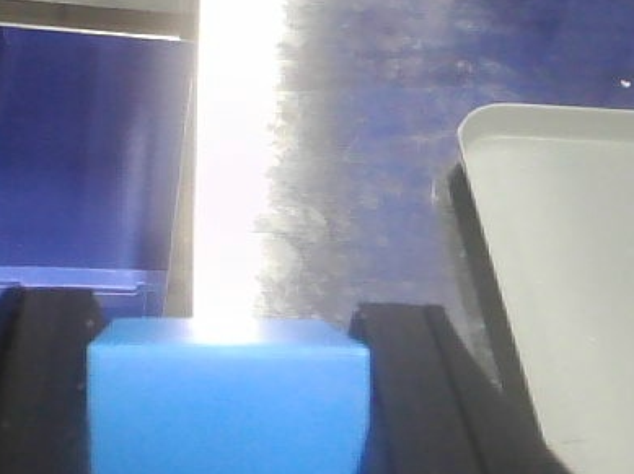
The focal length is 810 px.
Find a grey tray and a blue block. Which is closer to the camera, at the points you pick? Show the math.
Grey tray: at (608, 209), depth ~ 40.7 cm
Blue block: at (228, 437), depth ~ 8.9 cm
Comparison: 8.9 < 40.7
Closer to the camera: blue block
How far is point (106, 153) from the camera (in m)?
1.116
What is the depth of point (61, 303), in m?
0.108
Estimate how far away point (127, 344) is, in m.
0.092
